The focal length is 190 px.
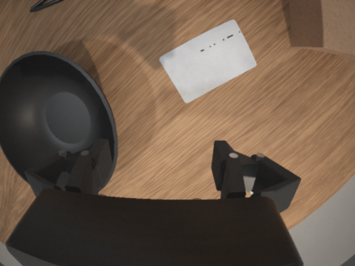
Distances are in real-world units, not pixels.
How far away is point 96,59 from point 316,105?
10.34 inches

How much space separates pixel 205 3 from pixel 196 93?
9.3cm

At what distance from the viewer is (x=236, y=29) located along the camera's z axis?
0.16 metres

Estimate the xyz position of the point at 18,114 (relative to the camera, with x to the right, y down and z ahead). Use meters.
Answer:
(-0.184, -0.022, 0.166)

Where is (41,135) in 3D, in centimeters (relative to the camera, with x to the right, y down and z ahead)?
(-16.8, 0.3, 19.3)

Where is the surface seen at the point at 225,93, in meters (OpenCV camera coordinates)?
(0.050, -0.041, 0.189)

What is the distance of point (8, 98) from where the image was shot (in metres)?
0.15

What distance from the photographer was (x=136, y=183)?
0.757ft

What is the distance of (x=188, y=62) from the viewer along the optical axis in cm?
17.6

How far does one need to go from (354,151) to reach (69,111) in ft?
1.41

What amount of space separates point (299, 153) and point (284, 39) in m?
0.15

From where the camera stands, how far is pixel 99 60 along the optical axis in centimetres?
17.3

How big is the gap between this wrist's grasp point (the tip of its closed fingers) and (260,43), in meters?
0.15

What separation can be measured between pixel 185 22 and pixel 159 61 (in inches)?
1.80

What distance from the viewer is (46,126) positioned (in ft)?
0.64

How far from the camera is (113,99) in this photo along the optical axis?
0.19 m

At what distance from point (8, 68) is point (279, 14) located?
0.899ft

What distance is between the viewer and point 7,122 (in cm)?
15.6

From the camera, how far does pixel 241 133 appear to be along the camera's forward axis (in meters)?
0.21
